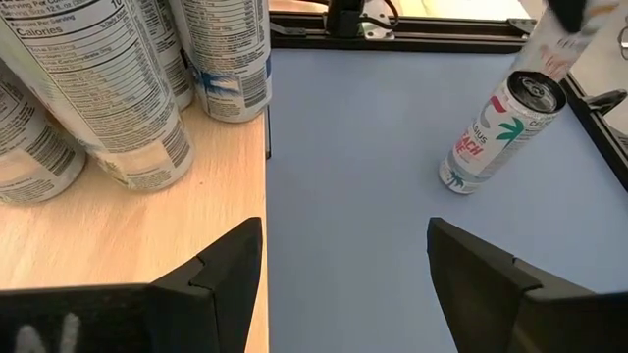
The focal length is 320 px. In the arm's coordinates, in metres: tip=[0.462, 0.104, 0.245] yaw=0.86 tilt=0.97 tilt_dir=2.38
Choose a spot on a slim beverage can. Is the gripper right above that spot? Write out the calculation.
Slim beverage can: pixel (79, 53)
Going straight down, the gripper lands at: (312, 338)
Gap right in the picture ≈ -0.104 m
Gap up in the picture ≈ 0.061 m
Picture right, in the arm's axes = (cos(yaw), sin(yaw)) = (cos(0.86), sin(0.86)) = (0.652, 0.758)
Picture up, in the arm's axes = (-sin(yaw), cos(yaw)) = (-0.758, 0.652)
Move = gap right · picture right + gap up · picture up = -0.104 · (0.652, 0.758) + 0.061 · (-0.758, 0.652) = (-0.114, -0.039) m
Target = tip + move = (0.462, 0.104) + (-0.114, -0.039) = (0.348, 0.065) m
Length of the move = √((-0.114)² + (-0.039)²) = 0.120 m
Lined up (within 0.02 m)? 0.120 ≥ 0.02, so no
